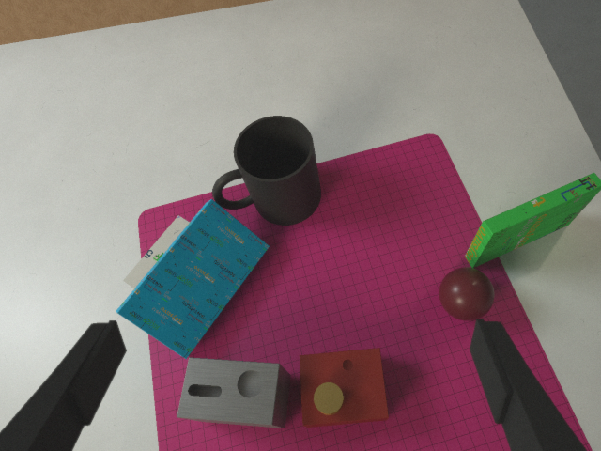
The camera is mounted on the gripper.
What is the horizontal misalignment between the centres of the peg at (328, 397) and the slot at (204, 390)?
10.4 cm

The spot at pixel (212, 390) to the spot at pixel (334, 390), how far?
10.8 cm

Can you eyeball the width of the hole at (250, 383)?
2.2 cm

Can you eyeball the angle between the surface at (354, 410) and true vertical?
90°

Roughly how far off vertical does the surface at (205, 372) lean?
90°

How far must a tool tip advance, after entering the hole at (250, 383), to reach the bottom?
0.5 cm

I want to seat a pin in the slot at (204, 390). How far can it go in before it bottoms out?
1.5 cm

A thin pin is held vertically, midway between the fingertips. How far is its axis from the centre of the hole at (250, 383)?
7.7 cm

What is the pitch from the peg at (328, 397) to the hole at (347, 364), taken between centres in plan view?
3.4 cm

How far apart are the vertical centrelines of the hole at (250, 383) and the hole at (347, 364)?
8.4 cm

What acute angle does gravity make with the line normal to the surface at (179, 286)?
36°

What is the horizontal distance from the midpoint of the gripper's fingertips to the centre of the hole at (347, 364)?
3.8 cm

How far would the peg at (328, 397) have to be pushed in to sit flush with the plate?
1.6 cm

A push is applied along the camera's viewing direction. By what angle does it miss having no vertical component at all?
63°

